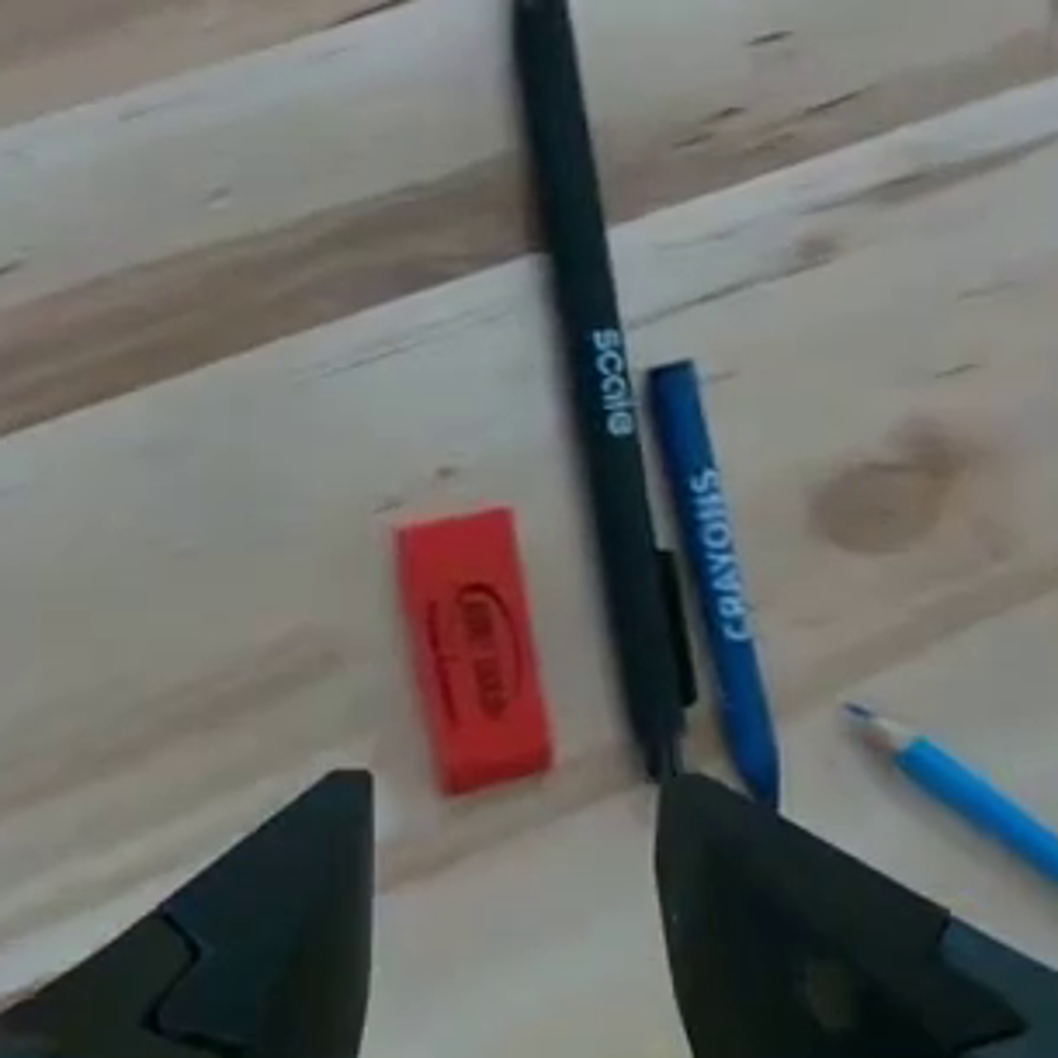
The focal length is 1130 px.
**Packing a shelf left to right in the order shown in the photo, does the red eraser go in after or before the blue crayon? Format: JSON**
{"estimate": "before"}

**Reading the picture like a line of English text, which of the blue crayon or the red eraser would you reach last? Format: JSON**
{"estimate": "the blue crayon"}

